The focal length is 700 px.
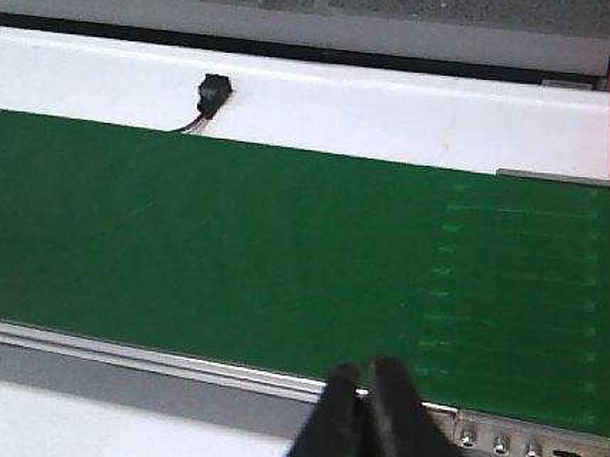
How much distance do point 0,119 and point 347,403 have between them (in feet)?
1.453

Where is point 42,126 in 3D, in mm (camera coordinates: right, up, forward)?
(-167, 65, 468)

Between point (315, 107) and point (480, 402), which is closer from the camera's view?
point (480, 402)

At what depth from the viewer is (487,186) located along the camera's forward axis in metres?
0.390

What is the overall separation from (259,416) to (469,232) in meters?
0.154

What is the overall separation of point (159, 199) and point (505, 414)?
0.226 meters

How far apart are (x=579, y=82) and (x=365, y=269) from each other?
0.964ft

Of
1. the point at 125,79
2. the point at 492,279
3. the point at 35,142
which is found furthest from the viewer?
the point at 125,79

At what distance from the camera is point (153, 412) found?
40.4 cm

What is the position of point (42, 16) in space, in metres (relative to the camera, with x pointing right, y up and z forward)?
(-0.239, 0.194, 0.669)

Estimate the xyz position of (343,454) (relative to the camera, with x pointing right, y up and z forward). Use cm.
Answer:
(0.5, -2.7, 8.5)

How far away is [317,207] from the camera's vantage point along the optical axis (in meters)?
0.395

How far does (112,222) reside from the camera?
40.6 cm

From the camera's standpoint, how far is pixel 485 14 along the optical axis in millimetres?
508

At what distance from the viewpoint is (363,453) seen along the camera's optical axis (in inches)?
3.53

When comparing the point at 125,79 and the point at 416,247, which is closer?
the point at 416,247

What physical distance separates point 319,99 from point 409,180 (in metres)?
0.189

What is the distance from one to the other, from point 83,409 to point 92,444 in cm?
2.3

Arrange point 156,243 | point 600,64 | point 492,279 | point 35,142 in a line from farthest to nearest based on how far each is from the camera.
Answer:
point 600,64
point 35,142
point 156,243
point 492,279

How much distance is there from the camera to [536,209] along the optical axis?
1.232 ft

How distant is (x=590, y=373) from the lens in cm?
31.0

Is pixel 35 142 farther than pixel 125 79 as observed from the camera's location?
No

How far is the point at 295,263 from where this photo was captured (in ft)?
1.218
